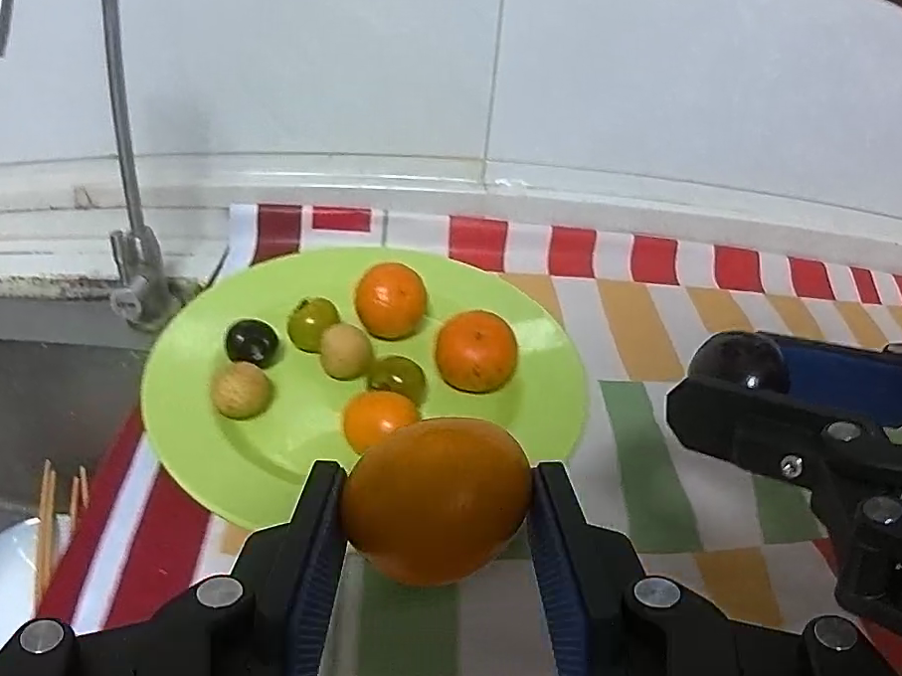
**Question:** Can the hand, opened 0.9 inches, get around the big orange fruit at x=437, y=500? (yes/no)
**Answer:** No.

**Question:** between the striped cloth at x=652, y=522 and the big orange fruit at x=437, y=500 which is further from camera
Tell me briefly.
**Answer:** The striped cloth is deeper.

